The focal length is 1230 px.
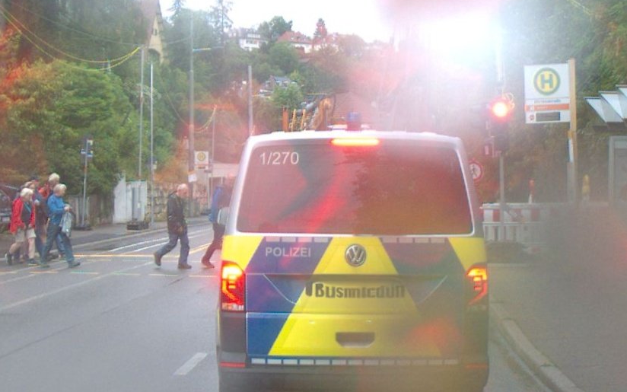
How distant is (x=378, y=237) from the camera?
7869 millimetres

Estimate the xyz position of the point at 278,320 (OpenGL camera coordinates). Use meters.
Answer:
(-0.22, -0.76, -7.90)

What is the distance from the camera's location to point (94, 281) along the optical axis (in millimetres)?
20348

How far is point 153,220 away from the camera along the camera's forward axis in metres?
47.3

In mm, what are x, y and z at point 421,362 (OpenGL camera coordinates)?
(695, -1021, -7870)

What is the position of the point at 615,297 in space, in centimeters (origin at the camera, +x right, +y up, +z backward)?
(405, -130, -1644)

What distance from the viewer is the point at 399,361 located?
787cm

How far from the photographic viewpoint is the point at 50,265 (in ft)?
78.1

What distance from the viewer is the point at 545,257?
24.4m

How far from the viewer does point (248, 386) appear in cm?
778

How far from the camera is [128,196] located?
4955 cm

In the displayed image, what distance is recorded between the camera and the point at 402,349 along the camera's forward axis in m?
7.87

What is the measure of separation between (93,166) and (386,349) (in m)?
37.3
